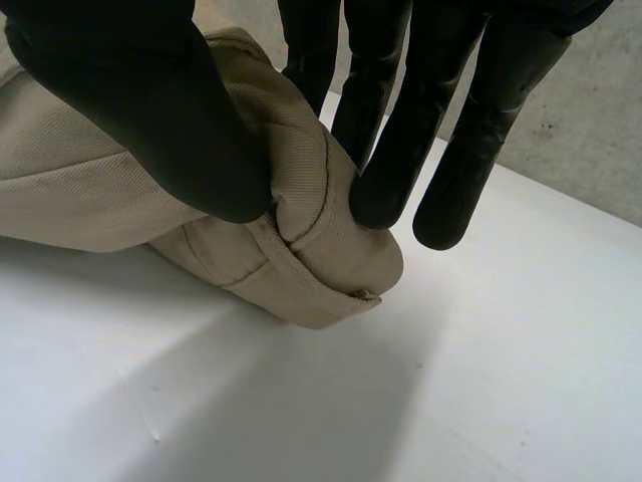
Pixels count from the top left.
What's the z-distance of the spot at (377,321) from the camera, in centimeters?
20.2 centimeters
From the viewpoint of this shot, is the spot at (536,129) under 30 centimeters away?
no
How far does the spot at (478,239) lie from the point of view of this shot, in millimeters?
327 millimeters
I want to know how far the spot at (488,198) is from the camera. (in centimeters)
44.3 centimeters
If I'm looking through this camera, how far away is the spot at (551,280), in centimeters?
30.3 centimeters
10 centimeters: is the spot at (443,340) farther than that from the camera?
yes
